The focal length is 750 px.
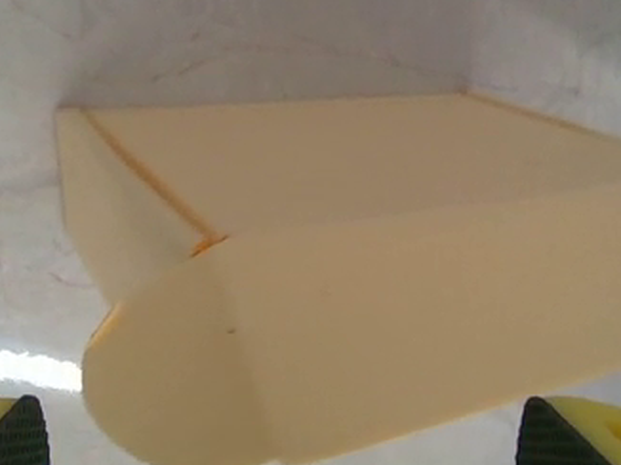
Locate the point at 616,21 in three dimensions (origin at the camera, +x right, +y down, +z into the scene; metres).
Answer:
(0.129, -0.089, 0.312)

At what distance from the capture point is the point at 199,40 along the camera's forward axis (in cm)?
22.3

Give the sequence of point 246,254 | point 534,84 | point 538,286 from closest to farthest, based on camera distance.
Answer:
point 246,254, point 538,286, point 534,84

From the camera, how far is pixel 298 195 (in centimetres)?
16.0

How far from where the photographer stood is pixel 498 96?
0.293 metres

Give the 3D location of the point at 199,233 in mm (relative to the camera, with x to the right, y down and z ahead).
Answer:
(-21, 0, 139)

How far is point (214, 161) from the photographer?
179 millimetres

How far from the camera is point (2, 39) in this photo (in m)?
0.195

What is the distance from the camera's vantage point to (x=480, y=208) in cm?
16.2

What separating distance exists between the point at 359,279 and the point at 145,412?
1.74 inches

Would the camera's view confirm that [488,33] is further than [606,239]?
Yes

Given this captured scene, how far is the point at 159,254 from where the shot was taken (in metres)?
0.150

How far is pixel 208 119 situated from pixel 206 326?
0.335 feet

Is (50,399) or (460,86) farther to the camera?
(460,86)

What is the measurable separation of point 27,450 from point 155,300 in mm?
48

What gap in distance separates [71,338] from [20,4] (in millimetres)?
104

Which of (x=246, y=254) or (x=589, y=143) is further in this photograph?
(x=589, y=143)

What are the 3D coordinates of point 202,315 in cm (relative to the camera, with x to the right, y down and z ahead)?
(-1.8, 1.4, 12.9)

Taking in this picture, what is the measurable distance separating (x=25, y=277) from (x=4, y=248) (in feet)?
0.038

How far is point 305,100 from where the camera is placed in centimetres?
25.0

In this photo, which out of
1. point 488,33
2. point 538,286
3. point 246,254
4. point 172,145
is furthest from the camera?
point 488,33

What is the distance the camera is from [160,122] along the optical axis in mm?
208
